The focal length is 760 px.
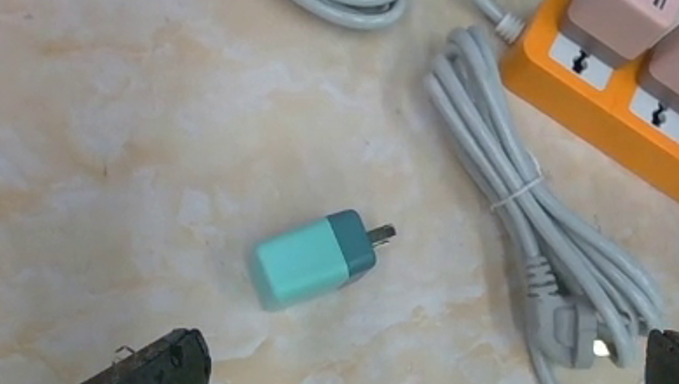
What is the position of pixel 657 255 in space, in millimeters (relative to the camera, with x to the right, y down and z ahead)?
(169, 34, 383)

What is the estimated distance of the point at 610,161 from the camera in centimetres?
39.4

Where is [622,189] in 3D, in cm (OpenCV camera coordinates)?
(15.1, -0.2, 39.0)

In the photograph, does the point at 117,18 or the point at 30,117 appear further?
the point at 117,18

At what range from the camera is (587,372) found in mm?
355

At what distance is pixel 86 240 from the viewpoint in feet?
1.073

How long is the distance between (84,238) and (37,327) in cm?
4.1

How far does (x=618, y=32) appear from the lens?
35.0 centimetres

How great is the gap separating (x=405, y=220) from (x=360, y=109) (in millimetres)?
59

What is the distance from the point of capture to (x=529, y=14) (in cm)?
41.1

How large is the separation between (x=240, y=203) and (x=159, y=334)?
0.067m

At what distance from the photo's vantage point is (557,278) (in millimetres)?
349

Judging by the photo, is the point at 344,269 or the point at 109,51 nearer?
the point at 344,269

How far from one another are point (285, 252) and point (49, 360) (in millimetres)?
104

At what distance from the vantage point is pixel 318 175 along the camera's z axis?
35.7 cm

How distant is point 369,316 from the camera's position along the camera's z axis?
1.121 ft

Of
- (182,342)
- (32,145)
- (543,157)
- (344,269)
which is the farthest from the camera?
(543,157)

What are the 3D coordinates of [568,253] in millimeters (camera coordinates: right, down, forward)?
(108, 29, 344)

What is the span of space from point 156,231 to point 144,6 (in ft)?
0.351

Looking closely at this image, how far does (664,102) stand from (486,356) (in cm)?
15.9

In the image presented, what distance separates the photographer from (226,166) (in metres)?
0.349

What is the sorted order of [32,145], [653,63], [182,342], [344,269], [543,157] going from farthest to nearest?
[543,157] → [653,63] → [32,145] → [344,269] → [182,342]
